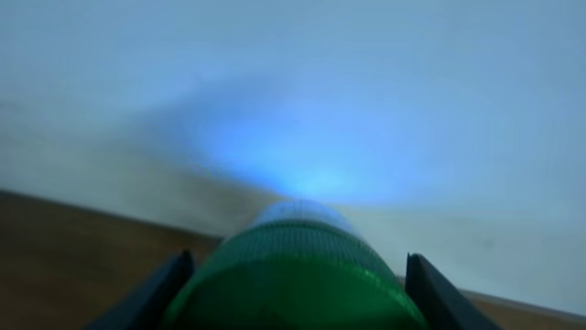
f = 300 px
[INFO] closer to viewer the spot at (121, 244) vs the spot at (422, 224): The spot at (422, 224)
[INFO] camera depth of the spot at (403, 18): 14 cm
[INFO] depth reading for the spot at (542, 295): 27 cm
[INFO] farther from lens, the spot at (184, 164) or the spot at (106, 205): The spot at (106, 205)
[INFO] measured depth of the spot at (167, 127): 24 cm
